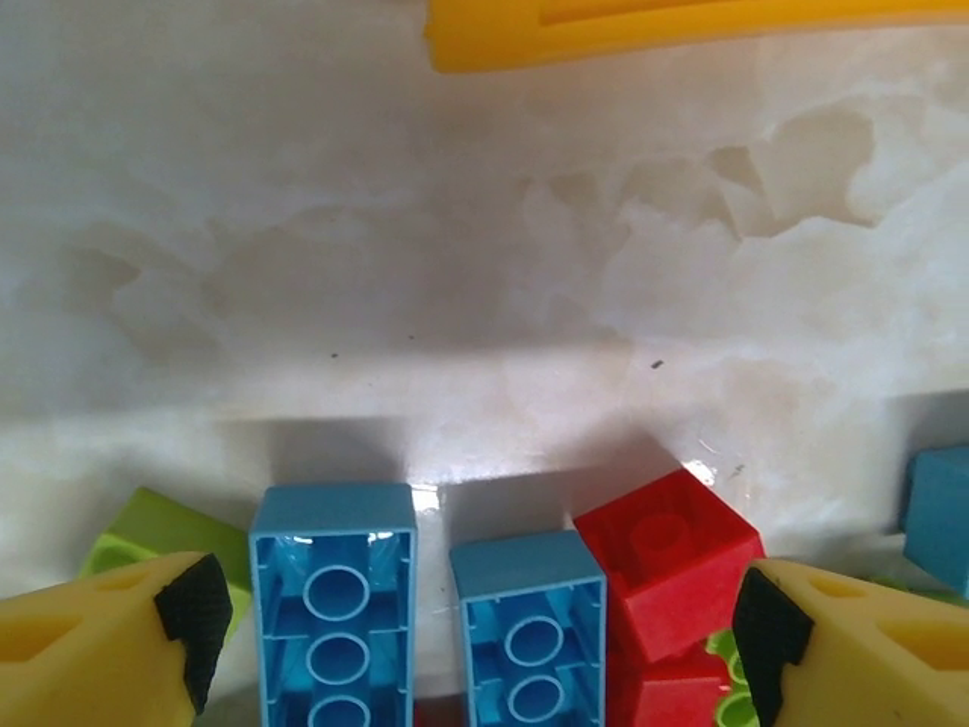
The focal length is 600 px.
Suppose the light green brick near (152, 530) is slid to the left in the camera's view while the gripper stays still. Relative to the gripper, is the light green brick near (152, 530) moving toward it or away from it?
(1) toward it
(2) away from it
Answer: 2
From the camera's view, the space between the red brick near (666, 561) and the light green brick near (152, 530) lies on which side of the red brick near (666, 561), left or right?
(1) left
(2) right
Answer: 1
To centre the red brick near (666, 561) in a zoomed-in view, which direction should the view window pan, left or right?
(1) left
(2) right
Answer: 2
